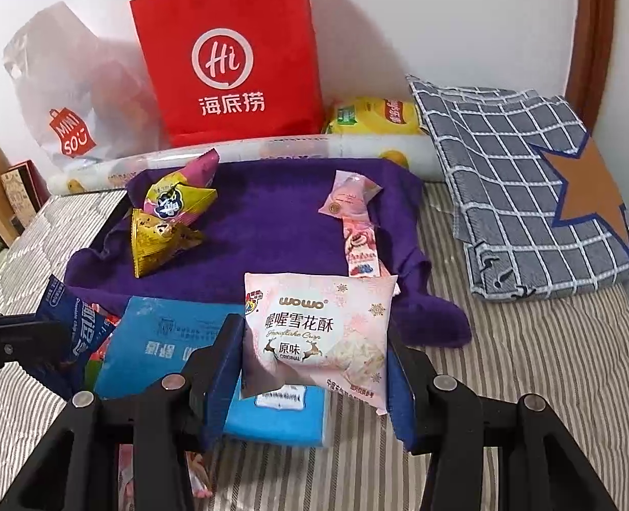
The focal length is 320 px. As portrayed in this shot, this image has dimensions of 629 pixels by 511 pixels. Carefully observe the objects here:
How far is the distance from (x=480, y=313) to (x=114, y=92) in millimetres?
539

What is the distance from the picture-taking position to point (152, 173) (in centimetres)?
37.6

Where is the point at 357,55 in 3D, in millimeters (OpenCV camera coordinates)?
(68, -305, 411)

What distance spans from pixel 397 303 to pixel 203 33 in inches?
14.49

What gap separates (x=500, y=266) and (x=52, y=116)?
24.61 inches

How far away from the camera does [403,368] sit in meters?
0.086

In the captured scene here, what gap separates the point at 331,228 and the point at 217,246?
0.119m

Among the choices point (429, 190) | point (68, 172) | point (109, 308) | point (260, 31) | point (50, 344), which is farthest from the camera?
point (68, 172)

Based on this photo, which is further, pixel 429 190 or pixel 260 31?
pixel 429 190

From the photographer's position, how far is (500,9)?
309 millimetres

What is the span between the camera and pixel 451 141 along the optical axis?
0.290 m

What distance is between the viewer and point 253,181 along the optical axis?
370 millimetres

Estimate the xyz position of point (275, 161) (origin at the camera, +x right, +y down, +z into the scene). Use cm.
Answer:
(-4.5, -11.1, 35.9)

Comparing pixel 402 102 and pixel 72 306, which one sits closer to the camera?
pixel 72 306

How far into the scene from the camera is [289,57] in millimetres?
316

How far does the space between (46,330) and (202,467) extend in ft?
0.445

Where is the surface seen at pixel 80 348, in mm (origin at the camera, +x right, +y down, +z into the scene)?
(-133, 55, 138)

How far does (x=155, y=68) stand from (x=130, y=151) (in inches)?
5.53

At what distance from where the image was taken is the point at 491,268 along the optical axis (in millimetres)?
231

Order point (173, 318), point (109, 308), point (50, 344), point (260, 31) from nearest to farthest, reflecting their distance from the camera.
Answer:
point (50, 344)
point (173, 318)
point (109, 308)
point (260, 31)

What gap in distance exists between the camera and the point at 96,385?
0.162 metres

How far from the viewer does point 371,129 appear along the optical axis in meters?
0.393

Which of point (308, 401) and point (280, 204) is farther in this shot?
point (280, 204)
